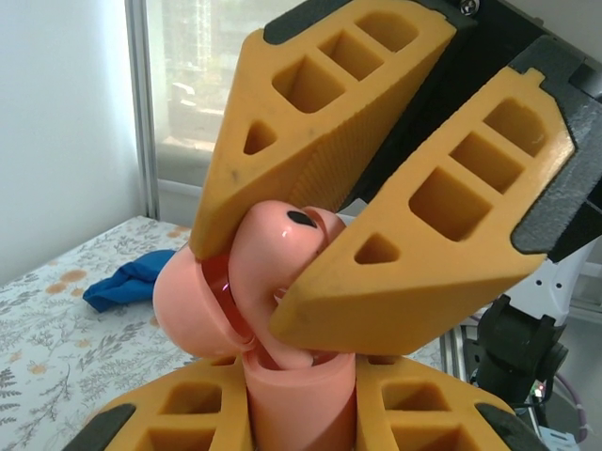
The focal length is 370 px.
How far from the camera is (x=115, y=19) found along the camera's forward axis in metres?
0.76

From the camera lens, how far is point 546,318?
39.6cm

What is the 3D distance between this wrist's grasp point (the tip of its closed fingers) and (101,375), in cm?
47.7

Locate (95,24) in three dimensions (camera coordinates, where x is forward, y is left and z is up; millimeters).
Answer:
(714, 393, 392)

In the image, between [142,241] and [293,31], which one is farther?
[142,241]

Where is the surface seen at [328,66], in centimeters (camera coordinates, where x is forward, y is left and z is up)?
(6.5, -0.6, 2.8)

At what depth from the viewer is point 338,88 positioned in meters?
0.07

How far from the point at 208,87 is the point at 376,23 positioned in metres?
0.83

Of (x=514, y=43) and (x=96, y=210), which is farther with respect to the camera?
(x=96, y=210)

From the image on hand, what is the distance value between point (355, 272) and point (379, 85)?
0.117 feet

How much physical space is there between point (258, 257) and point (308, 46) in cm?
4.0

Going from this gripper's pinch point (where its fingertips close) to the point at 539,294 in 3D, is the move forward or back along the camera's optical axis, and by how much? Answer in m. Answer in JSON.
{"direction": "forward", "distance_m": 0.309}

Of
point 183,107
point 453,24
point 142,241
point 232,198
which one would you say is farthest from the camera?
point 183,107

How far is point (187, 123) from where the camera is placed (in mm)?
881

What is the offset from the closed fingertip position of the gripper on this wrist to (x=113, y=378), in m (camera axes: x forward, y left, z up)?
(0.372, 0.235, -0.159)

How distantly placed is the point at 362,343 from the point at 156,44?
2.989 ft

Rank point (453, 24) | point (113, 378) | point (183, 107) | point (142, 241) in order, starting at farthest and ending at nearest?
point (183, 107)
point (142, 241)
point (113, 378)
point (453, 24)

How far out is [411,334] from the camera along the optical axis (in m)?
0.06

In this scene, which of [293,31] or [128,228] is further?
[128,228]

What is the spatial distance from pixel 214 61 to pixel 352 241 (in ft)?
2.79

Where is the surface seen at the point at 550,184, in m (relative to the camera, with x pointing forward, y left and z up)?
(0.060, -0.042, 0.007)

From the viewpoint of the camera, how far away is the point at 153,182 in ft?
3.00

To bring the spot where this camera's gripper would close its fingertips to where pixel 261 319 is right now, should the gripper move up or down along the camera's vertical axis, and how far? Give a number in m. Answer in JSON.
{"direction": "up", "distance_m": 0.020}

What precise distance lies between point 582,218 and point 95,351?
56.4cm

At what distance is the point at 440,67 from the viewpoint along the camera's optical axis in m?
0.09

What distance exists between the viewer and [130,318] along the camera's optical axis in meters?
0.57

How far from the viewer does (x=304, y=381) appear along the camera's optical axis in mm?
60
